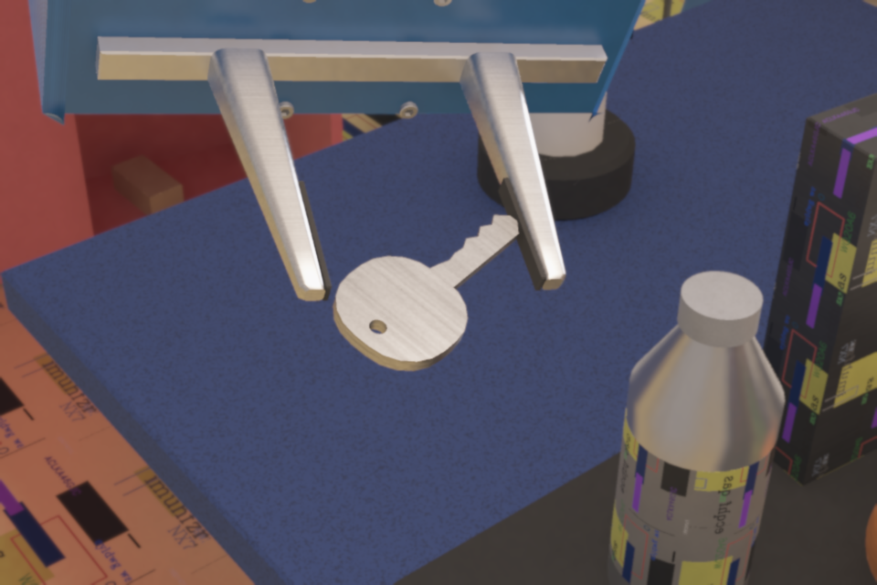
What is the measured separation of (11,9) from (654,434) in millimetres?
1408

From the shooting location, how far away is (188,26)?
1.126ft

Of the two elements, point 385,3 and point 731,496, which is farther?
point 731,496

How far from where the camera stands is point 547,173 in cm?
82.7

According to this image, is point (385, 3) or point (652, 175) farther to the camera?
point (652, 175)

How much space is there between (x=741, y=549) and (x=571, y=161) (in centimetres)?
31.4

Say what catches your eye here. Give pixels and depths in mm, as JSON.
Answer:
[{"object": "key", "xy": [415, 302], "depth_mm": 312}]

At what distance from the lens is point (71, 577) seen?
154.3cm

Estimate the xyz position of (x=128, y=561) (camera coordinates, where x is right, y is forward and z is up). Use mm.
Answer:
(-338, 1562, -293)

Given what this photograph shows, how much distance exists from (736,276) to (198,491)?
0.906 feet

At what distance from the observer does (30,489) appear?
1.648 meters

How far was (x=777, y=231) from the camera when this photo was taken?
84.1cm

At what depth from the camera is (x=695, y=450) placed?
1.779 ft

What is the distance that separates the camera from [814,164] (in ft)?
1.950

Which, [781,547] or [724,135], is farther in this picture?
[724,135]

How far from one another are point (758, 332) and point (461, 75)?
1.425 ft

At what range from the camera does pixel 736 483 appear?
0.553 meters

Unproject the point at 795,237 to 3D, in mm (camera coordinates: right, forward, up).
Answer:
(154, 619, 24)
